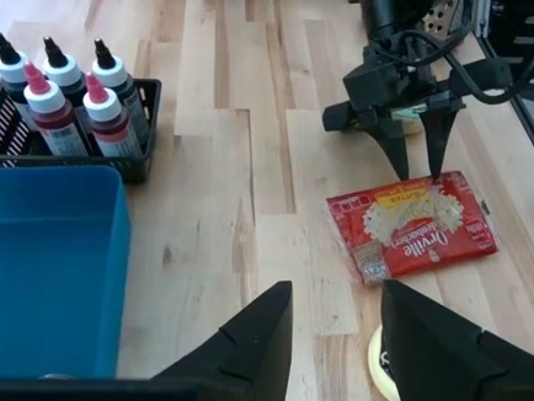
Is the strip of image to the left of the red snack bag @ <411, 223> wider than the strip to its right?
yes
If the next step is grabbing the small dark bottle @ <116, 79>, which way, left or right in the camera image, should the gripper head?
left
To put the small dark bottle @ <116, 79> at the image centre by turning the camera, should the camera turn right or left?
left
